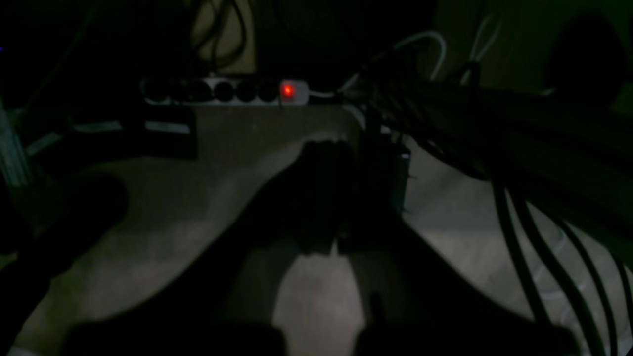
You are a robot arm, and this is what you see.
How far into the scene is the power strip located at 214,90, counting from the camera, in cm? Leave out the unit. 52.9
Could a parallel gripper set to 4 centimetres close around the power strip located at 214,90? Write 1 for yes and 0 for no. 0
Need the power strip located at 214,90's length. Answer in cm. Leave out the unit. 32.4
